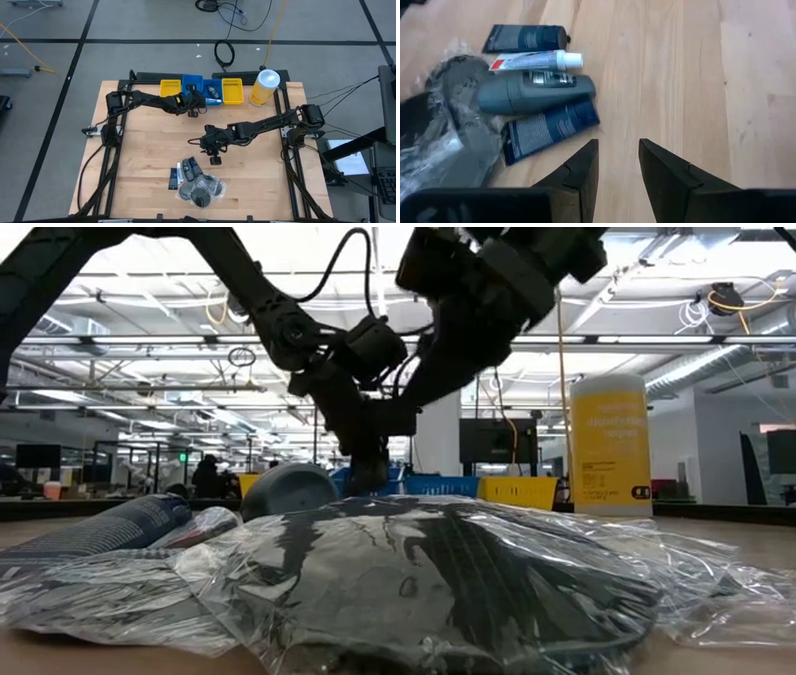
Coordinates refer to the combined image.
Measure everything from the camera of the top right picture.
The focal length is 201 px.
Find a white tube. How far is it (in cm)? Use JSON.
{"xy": [537, 60], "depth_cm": 21.8}
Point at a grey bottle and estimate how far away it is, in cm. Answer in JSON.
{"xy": [534, 92], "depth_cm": 18.3}
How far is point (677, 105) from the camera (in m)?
0.218
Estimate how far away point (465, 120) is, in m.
0.197
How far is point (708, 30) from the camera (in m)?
0.256
